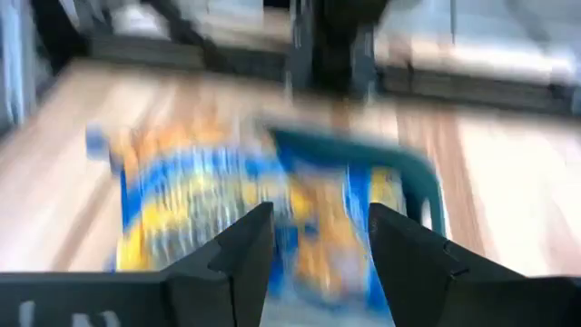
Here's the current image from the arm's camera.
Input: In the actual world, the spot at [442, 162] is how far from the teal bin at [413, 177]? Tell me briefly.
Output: Looks like 124 millimetres.
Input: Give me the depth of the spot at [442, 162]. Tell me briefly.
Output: The depth is 348 millimetres.
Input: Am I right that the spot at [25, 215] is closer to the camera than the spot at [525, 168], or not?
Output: yes
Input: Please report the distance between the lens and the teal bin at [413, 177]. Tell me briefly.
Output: Somewhere near 249 millimetres.
